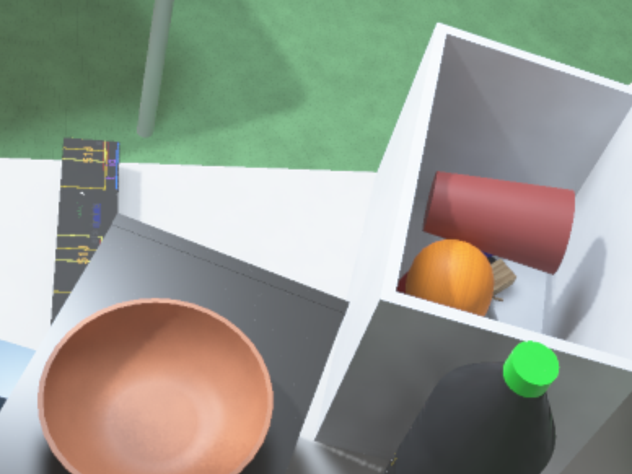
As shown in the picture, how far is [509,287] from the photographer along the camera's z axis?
1.07m

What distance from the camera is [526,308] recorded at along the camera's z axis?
1.06 m

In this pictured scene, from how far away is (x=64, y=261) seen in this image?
953mm

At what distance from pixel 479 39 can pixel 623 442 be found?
39.1cm

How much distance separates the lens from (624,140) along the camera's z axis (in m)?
0.96

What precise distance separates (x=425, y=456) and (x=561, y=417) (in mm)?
175

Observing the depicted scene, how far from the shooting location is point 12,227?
1005 millimetres

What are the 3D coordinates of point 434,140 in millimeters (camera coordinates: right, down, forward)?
(112, -92, 1051)

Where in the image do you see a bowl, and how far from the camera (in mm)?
[155,401], 703 mm

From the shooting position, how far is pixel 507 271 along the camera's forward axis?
1064 millimetres

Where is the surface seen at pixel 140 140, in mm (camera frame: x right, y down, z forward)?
(-297, -165, 1951)

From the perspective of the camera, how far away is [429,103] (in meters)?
0.89

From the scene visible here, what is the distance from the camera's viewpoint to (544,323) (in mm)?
1049
